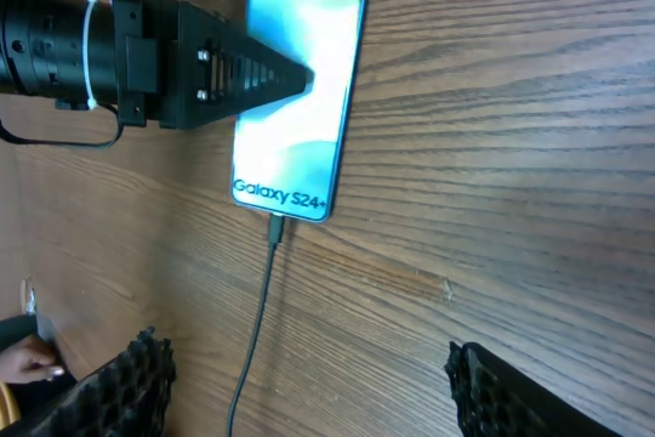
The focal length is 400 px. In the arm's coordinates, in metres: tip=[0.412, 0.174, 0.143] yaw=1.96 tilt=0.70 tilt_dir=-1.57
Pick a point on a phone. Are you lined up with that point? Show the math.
Phone: pixel (289, 137)
Where the gripper would land if lowered vertically: (492, 243)
Error right in the picture ≈ -0.139 m
Error up in the picture ≈ 0.056 m
Picture right, in the arm's axes = (cos(yaw), sin(yaw)) = (cos(1.96), sin(1.96)) = (-0.379, 0.925)
Picture up, in the arm's axes = (-sin(yaw), cos(yaw)) = (-0.925, -0.379)
Move = error right × picture right + error up × picture up = -0.139 × (-0.379, 0.925) + 0.056 × (-0.925, -0.379) = (0.001, -0.150) m
Target = tip + move = (0.412, 0.174) + (0.001, -0.150) = (0.413, 0.024) m
Distance to move = √(0.001² + (-0.150)²) = 0.150 m
Lined up (within 0.02 m)? 0.150 ≥ 0.02, so no
